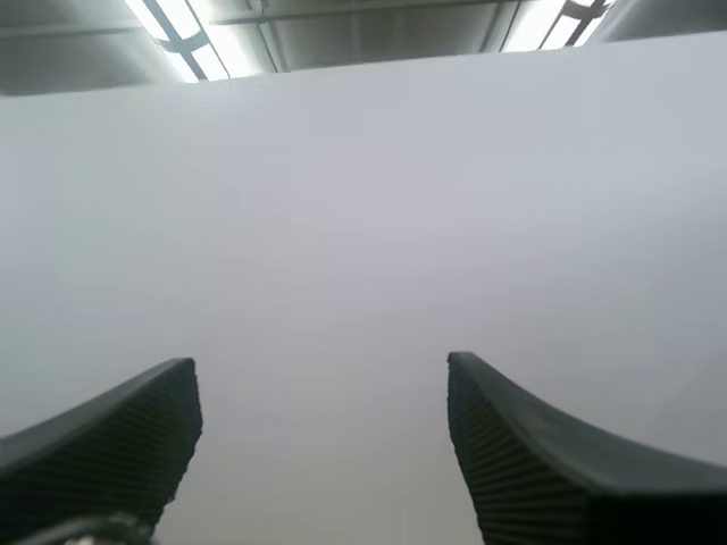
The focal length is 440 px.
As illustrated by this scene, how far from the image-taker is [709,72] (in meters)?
0.524

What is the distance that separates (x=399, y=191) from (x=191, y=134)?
0.261m

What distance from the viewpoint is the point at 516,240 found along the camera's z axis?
20.28 inches

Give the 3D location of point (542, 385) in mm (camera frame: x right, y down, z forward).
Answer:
(196, 132, 507)

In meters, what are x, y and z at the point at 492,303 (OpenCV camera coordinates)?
(0.140, 0.037, 0.512)

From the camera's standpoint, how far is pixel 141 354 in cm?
50.7

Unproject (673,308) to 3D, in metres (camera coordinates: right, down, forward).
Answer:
(0.351, 0.043, 0.510)

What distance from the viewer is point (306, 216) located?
521 millimetres

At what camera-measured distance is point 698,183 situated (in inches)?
20.34

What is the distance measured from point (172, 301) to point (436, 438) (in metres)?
0.345

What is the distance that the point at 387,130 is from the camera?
1.733ft

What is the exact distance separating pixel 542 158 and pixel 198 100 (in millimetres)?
420

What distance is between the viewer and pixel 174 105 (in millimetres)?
535

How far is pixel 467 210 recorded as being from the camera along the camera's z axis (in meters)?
0.518

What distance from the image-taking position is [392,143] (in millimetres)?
527

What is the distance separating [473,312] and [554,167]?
0.648ft

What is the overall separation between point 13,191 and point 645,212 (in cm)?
75.4

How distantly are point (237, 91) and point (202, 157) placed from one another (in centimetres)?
9.2
